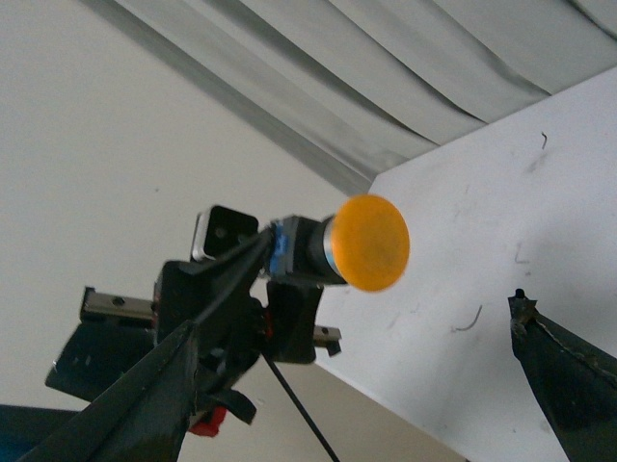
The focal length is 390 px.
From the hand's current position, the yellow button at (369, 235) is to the right.
